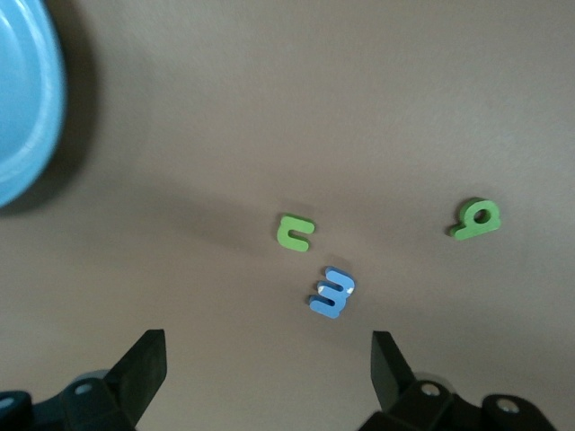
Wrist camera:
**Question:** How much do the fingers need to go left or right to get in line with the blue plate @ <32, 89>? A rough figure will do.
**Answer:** left 16 centimeters

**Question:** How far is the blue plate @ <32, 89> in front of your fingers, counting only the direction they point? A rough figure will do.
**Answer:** ~7 centimeters

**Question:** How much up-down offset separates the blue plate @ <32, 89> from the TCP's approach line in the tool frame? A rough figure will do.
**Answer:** up 14 centimeters

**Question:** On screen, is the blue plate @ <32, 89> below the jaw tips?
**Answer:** no

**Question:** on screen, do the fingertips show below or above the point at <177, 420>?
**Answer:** above

